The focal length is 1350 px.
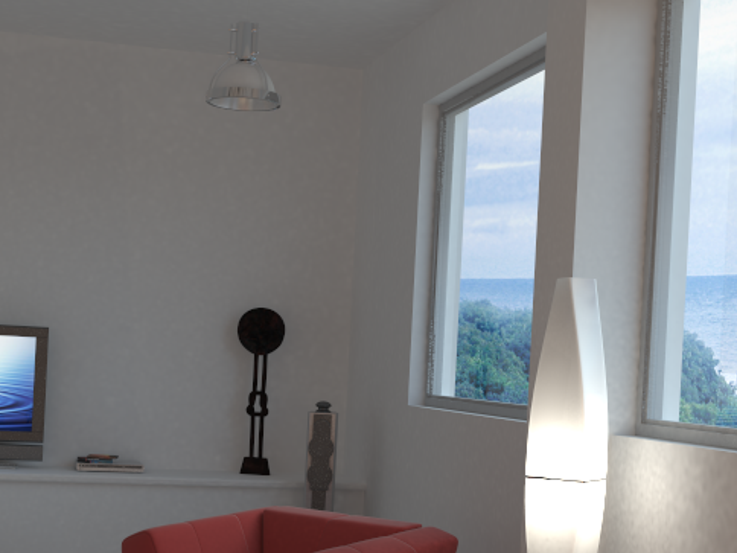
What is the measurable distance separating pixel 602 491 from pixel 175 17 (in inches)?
185

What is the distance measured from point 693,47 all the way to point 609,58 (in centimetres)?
35

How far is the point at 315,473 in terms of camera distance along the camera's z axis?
8442 mm

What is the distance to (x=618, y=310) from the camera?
537 cm

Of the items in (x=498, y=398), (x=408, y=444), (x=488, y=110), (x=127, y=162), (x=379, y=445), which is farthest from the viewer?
(x=127, y=162)

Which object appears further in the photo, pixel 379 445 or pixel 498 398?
pixel 379 445

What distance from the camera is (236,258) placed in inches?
367

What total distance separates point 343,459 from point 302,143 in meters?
2.22

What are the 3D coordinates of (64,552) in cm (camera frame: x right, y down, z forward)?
(-191, 173, 835)

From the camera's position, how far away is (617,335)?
17.6 feet

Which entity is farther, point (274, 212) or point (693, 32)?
point (274, 212)

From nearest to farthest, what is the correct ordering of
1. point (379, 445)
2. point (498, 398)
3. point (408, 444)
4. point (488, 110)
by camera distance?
point (498, 398), point (488, 110), point (408, 444), point (379, 445)

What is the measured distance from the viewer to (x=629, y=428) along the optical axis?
211 inches

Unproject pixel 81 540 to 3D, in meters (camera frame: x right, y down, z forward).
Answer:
(-1.81, 1.66, 8.38)

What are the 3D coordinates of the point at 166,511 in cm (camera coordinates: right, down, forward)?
(-129, 150, 852)

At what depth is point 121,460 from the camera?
8991 mm

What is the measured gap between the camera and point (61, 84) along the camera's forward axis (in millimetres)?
9084

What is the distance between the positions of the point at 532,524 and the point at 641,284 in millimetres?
1144

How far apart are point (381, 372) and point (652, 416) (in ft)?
11.5

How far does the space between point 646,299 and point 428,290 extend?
2845mm

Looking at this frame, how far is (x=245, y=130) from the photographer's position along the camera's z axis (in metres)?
9.39

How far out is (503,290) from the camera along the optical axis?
699 centimetres

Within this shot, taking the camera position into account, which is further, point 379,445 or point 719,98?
point 379,445
